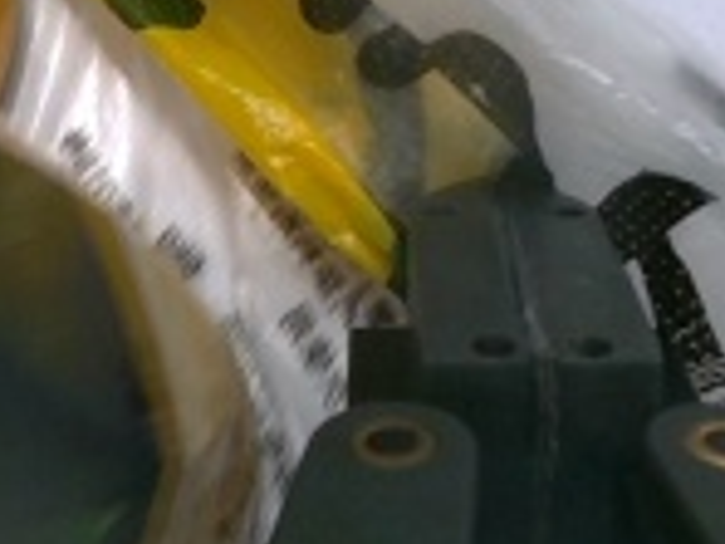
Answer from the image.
> depth of pixel (379, 370)
Answer in a sentence.
The camera is separated from pixel (379, 370) by 8.5 cm.
> depth of pixel (511, 159)
Answer in a sentence.
The camera is separated from pixel (511, 159) by 10.5 cm.
> depth of pixel (649, 365)
Answer in a sentence.
The camera is separated from pixel (649, 365) by 7.8 cm.
